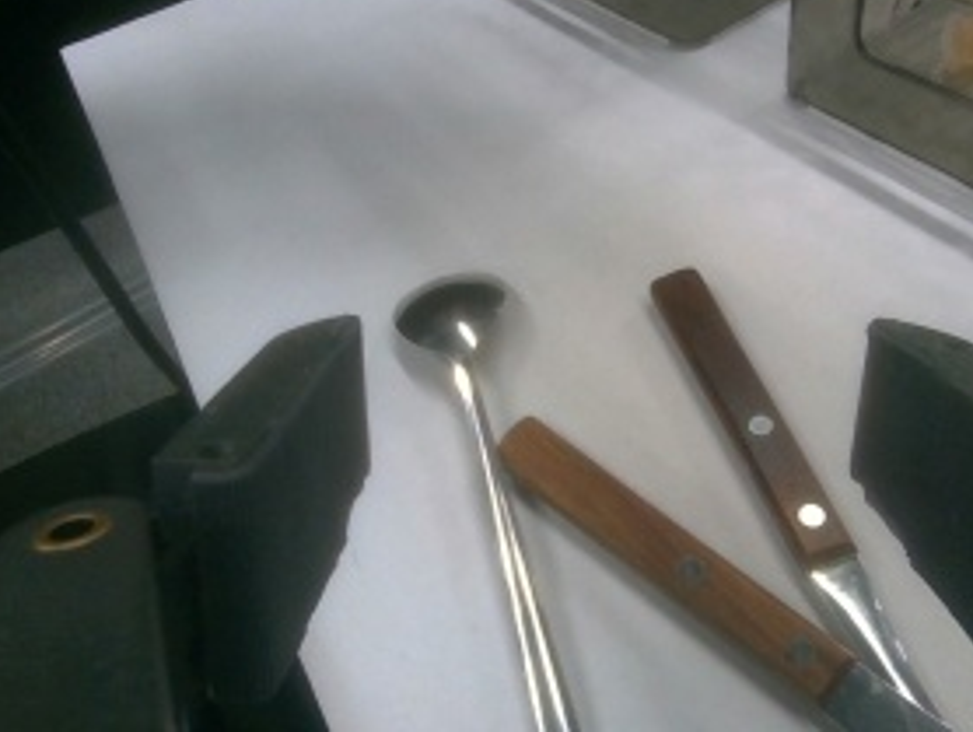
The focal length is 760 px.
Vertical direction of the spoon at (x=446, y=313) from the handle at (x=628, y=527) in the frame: up
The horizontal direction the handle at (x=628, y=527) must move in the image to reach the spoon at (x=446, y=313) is left.
